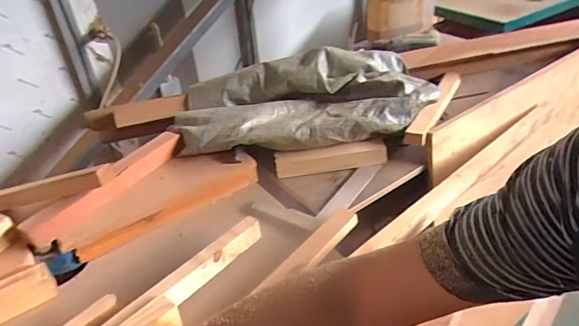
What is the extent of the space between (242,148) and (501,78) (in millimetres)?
824

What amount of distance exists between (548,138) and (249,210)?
93.1 cm

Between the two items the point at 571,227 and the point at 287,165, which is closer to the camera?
the point at 571,227

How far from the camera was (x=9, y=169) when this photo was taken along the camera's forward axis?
5.776 feet

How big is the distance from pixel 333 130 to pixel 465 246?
64.5 centimetres

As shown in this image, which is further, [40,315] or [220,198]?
[220,198]

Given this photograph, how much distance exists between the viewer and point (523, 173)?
30.7cm

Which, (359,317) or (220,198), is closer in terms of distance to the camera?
(359,317)

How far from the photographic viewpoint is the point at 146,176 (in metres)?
0.89

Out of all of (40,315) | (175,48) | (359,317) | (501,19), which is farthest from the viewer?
(501,19)

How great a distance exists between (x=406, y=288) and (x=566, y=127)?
1208 millimetres

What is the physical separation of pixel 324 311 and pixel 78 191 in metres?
0.59

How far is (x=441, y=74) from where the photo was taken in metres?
1.27

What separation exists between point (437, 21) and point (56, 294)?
197.7 centimetres

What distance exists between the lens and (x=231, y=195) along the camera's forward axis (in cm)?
92.0

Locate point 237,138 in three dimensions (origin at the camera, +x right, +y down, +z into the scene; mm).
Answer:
(-111, -54, 936)

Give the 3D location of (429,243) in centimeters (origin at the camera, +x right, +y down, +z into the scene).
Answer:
(10.8, 6.2, 33.5)

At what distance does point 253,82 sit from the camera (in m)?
1.10

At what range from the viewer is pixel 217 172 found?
3.013 feet

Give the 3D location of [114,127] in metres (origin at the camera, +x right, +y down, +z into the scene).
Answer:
(-0.443, -0.090, 1.101)

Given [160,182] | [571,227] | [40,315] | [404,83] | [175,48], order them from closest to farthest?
[571,227]
[40,315]
[160,182]
[404,83]
[175,48]

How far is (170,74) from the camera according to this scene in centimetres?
187.8

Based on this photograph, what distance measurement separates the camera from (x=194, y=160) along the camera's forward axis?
0.95m
